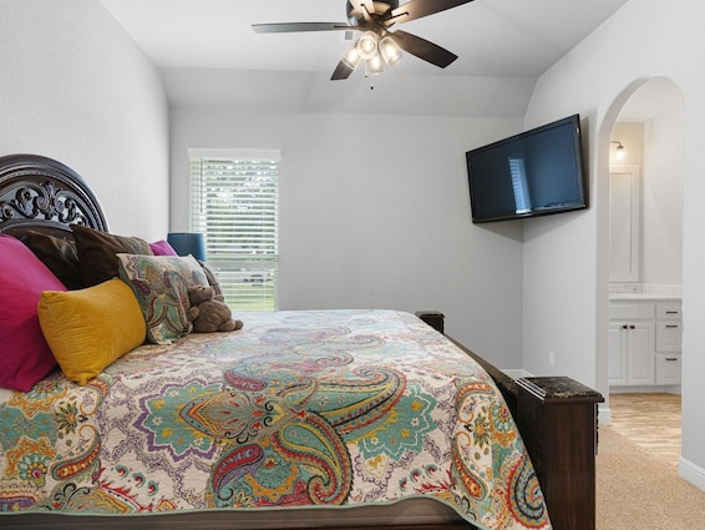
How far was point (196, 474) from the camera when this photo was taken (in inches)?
52.9

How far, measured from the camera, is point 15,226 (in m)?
1.92

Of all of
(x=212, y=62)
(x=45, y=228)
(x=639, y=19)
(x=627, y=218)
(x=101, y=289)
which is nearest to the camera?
(x=101, y=289)

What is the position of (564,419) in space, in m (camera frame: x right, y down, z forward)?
(0.63, 0.46, 1.35)

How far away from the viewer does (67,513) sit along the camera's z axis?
131 centimetres

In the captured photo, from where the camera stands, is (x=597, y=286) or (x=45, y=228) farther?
(x=597, y=286)

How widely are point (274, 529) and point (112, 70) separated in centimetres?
307

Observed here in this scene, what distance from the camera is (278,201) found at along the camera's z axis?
438 centimetres

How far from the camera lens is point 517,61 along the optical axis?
153 inches

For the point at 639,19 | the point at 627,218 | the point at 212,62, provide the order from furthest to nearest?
the point at 627,218 > the point at 212,62 > the point at 639,19

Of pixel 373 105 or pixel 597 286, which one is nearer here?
pixel 597 286

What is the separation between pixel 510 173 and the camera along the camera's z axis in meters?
4.00

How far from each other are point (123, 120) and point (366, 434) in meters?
2.96

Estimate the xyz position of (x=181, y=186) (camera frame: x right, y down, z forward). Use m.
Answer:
(-1.64, -0.75, 4.33)

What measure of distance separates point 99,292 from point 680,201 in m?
4.99

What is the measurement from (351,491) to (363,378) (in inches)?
13.1

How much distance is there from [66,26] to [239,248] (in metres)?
2.28

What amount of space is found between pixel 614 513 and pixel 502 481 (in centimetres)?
127

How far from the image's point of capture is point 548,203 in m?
3.68

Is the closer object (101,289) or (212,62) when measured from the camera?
(101,289)

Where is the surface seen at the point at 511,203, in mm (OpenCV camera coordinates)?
(1406, -541, 4033)

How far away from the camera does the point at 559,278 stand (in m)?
3.85

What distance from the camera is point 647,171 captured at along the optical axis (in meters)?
4.69
